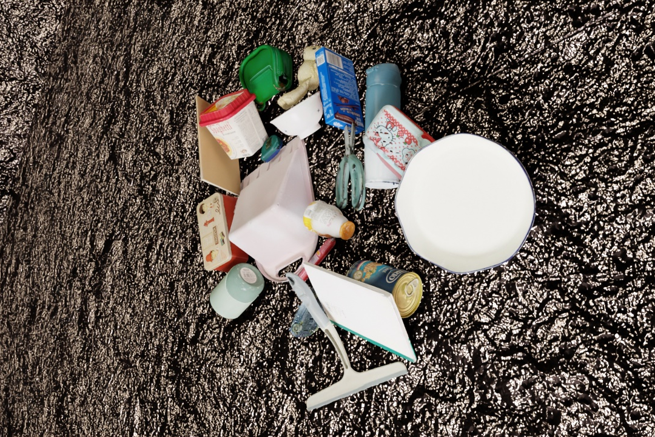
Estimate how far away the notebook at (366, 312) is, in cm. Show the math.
Edge pixels: (303, 264), (416, 360)
Physical size ≈ 25.1 cm
Apparent size = √((416 - 303)² + (360 - 264)²) = 148 px
Focal length ≈ 560 px
Distance = focal length · physical size / apparent size = 560 · 25.1 / 148 = 95.0 cm
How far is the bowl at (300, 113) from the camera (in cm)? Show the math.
Edge pixels: (270, 123), (319, 93)
Physical size ≈ 11.8 cm
Apparent size = √((319 - 270)² + (123 - 93)²) = 57 px
Distance = focal length · physical size / apparent size = 560 · 11.8 / 57 = 115.9 cm
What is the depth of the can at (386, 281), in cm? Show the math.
Edge pixels: (357, 261), (418, 306)
Physical size ≈ 12.7 cm
Apparent size = √((418 - 357)² + (306 - 261)²) = 76 px
Distance = focal length · physical size / apparent size = 560 · 12.7 / 76 = 93.6 cm
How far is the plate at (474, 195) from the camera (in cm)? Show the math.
Edge pixels: (394, 203), (535, 203)
Physical size ≈ 20.9 cm
Apparent size = 535 - 394 = 141 px
Distance = focal length · physical size / apparent size = 560 · 20.9 / 141 = 83.0 cm
